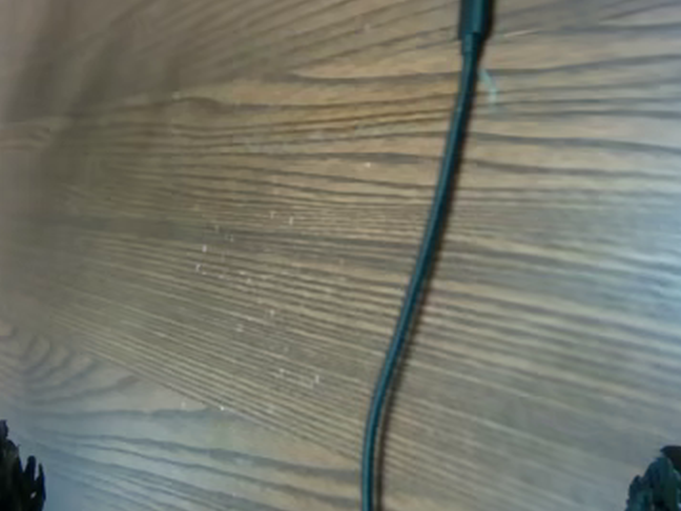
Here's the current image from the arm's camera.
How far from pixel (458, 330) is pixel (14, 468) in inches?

Approx. 6.2 inches.

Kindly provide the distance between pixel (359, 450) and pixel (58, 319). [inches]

Approx. 10.8 inches.

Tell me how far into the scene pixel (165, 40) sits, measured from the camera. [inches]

Approx. 13.8 inches.

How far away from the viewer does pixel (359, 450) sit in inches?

Approx. 9.7 inches.

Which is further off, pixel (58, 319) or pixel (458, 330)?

Pixel (58, 319).

